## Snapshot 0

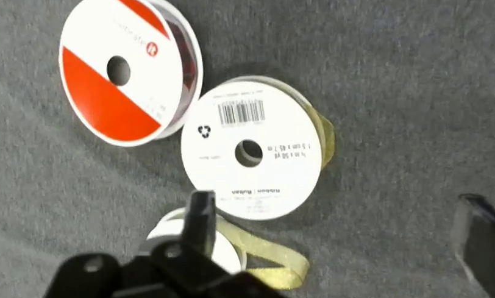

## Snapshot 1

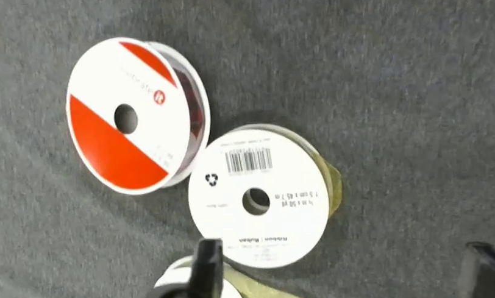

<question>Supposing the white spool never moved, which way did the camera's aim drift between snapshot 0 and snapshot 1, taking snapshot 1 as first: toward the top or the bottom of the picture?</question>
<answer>the bottom</answer>
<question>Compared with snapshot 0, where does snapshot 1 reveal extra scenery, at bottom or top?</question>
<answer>top</answer>
